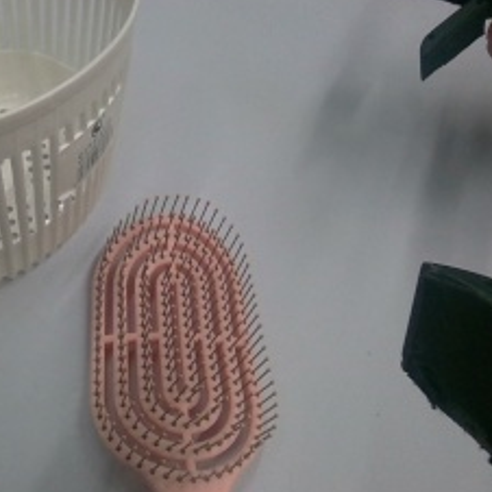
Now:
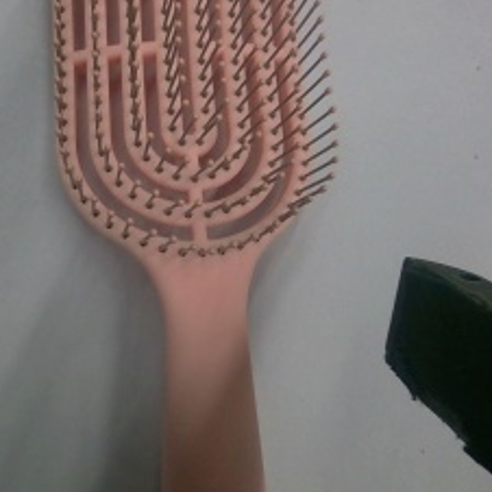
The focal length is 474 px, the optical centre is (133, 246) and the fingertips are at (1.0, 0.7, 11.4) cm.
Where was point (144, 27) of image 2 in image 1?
[152, 323]
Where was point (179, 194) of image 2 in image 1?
[176, 436]
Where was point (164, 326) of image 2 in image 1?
out of view
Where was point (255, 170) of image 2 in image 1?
[226, 421]
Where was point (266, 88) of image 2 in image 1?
[230, 364]
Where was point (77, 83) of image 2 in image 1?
[106, 355]
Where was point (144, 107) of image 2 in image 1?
[151, 375]
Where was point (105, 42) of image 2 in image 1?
[126, 331]
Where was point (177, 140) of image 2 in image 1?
[173, 398]
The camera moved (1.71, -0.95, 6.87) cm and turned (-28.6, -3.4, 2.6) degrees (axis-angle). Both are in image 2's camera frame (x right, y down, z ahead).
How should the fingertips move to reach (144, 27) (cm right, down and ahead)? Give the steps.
Same point in image 1: (152, 323)
Lens distortion: small
Without the rotation = (152, 323) rotated by (28.6, 3.4, -2.6) degrees = (180, 77)
Disparity in y = 77 - 27 = 50 px
Pixels from centre = 77 - 246 = -169 px
Depth = (focal length · move down - pixels from centre · move ahead) / disparity = (474 · (-0.95) - (-169) · 6.87) / 50 = (-450.3 - (-1161.03)) / 50 = 710.73 / 50 = 14.2 cm
Right of the camera = (x - centre x) · depth / focal length = (144 - 133) · 14.2 / 474 = 0.3 cm
Down from the camera = (y - centre y) · depth / focal length = (27 - 246) · 14.2 / 474 = -6.6 cm
Offset = (right, down, depth) - fingertips = (0.3, -6.6, 14.2) - (1.0, 0.7, 11.4) = (-0.7, -7.3, 2.8) cm
If I closed now, would that point be between the fingertips? no
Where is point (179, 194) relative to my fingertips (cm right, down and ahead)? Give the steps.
Same point in image 1: (176, 436)
Lens distortion: small
Without the rotation = (176, 436) rotated by (28.6, 3.4, -2.6) degrees = (204, 188)
Disparity in x = 204 - 179 = 25 px
Pixels from centre = 204 - 133 = 71 px
Depth = (focal length · move right - pixels from centre · move ahead) / disparity = (474 · 1.71 - 71 · 6.87) / 25 = (810.54 - 487.77) / 25 = 322.77 / 25 = 12.9 cm
Right of the camera = (x - centre x) · depth / focal length = (179 - 133) · 12.9 / 474 = 1.3 cm
Down from the camera = (y - centre y) · depth / focal length = (194 - 246) · 12.9 / 474 = -1.4 cm
Offset = (right, down, depth) - fingertips = (1.3, -1.4, 12.9) - (1.0, 0.7, 11.4) = (0.3, -2.1, 1.5) cm
If I closed now, would that point be between the fingertips? no
